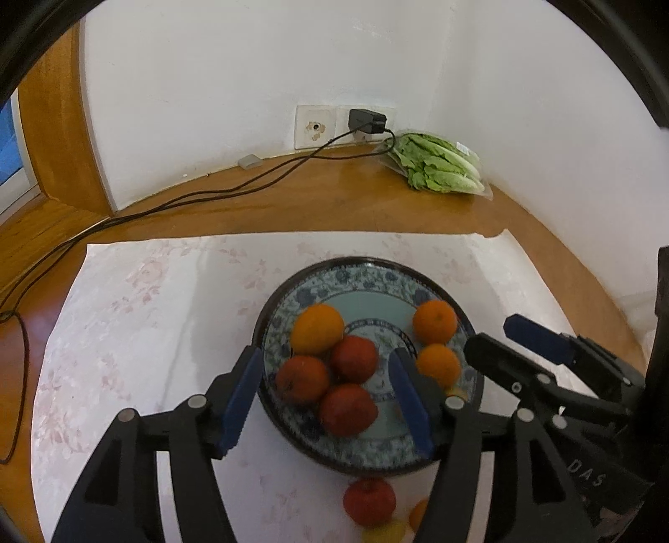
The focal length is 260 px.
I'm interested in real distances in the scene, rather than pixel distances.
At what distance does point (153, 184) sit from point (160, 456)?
1.173 feet

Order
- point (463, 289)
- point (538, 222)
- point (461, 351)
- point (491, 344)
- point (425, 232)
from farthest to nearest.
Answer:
point (538, 222), point (425, 232), point (463, 289), point (461, 351), point (491, 344)

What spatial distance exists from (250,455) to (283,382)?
0.06 m

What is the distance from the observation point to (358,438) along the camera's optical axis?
0.455ft

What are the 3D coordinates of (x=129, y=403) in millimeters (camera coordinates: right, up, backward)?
(-139, -85, -130)

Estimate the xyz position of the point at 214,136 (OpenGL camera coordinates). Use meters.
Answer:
(-0.166, 0.227, -0.318)

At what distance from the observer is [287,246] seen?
0.26 meters

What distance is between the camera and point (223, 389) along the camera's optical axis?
82 mm

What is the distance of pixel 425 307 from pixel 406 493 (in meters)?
0.14

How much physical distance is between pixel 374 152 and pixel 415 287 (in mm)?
270

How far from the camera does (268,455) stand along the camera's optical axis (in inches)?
5.14

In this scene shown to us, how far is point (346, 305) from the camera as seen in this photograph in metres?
0.20

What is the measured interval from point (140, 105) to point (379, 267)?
14.32 inches

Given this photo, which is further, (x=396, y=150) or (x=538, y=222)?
(x=538, y=222)

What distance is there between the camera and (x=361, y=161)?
0.43m

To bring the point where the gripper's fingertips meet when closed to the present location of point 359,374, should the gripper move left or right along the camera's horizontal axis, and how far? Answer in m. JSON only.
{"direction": "right", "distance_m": 0.022}

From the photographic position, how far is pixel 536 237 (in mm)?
376

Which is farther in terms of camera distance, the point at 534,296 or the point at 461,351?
the point at 534,296

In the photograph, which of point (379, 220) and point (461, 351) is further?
point (379, 220)

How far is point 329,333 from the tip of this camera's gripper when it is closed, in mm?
29

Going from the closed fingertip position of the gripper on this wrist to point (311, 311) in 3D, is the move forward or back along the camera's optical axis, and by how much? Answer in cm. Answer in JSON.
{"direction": "forward", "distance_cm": 3.4}

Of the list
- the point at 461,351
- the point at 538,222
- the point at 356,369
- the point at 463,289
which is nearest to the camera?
the point at 356,369

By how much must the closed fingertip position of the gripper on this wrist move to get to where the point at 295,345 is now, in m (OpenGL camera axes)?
(-0.018, -0.004, -0.031)

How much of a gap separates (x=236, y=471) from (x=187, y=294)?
0.15 meters

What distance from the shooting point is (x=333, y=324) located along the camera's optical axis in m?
0.16

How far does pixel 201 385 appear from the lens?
0.500 feet

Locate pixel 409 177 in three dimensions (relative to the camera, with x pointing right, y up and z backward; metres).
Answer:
(0.144, 0.182, -0.386)
